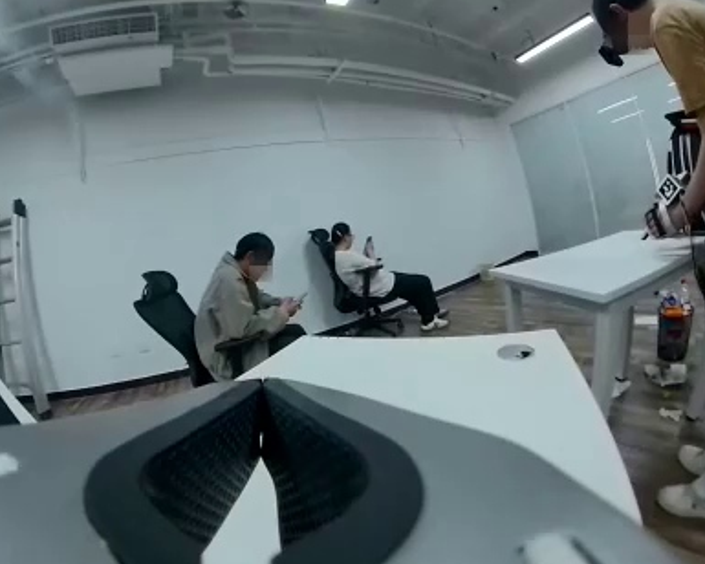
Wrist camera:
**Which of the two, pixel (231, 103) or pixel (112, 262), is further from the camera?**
Pixel (231, 103).

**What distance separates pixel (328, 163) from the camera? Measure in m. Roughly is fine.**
Around 2.7 metres.

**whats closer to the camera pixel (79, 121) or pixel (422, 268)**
Pixel (79, 121).

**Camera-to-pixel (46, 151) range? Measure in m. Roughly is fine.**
Around 1.2 metres.

